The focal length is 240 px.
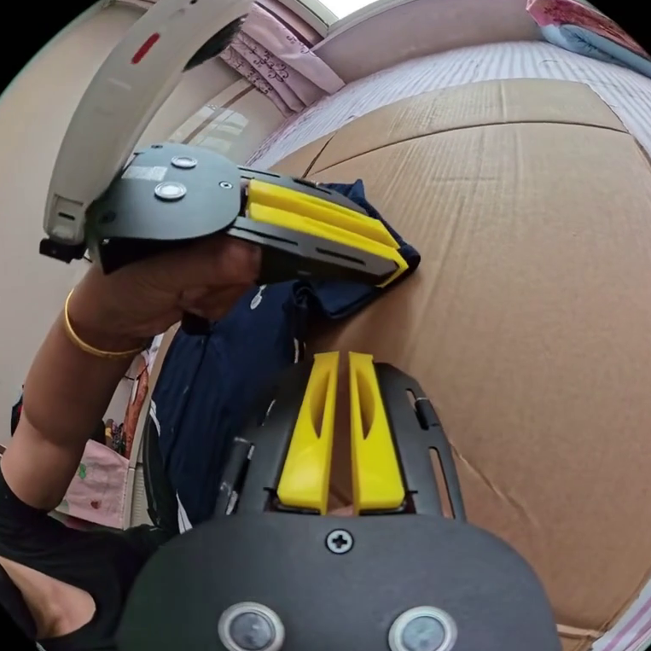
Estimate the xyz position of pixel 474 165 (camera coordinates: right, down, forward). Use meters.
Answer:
(0.259, -0.301, 0.338)

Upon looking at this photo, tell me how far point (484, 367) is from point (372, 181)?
0.501 metres

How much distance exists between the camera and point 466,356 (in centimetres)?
22.8

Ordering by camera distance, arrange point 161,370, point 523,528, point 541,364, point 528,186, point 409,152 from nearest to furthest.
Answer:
point 523,528
point 541,364
point 528,186
point 409,152
point 161,370

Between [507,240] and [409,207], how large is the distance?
19.3 centimetres

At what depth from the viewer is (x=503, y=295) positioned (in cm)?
22.5

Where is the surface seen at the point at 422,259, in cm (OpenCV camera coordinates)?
(13.6, -9.6, 32.1)

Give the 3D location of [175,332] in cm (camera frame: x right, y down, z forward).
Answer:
(-78.0, 1.3, 112.4)

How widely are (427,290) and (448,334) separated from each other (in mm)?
71

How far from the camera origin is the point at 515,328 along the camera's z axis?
203 millimetres

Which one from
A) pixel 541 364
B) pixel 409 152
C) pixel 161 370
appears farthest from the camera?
pixel 161 370

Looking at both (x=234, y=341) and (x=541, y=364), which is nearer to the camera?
(x=541, y=364)

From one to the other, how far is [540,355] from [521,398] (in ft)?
0.154

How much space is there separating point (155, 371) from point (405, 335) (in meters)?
1.493

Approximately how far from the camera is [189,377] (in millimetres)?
701

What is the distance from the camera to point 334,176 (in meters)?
0.685

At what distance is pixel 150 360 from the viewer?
58.58 inches

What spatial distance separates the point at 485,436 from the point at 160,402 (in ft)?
3.652

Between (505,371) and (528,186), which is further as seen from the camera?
(528,186)

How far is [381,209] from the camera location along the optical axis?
439 millimetres

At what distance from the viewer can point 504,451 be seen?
0.526 ft

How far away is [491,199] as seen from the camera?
287 mm

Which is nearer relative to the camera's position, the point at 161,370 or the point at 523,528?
the point at 523,528
